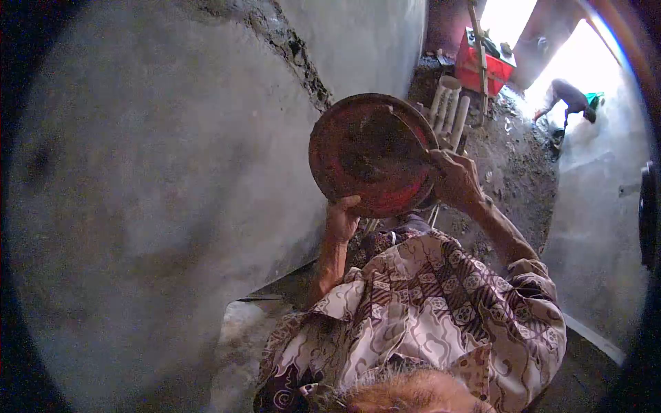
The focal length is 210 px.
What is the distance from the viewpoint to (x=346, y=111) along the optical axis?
456 mm

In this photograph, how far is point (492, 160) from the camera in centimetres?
222.5

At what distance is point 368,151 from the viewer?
45.2 centimetres

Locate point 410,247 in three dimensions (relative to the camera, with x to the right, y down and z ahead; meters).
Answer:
(0.163, 0.066, 0.413)

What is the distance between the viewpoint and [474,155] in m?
2.319

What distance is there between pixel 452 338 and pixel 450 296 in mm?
79

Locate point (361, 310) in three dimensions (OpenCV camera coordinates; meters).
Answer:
(0.043, 0.131, 0.272)

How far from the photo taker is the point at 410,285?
295 millimetres

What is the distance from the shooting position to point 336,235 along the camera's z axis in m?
0.464

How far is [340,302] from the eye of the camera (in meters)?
0.307

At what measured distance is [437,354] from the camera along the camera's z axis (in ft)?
0.514

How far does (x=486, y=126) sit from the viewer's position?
88.83 inches

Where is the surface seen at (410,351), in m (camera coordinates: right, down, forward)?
(0.081, 0.139, 0.173)
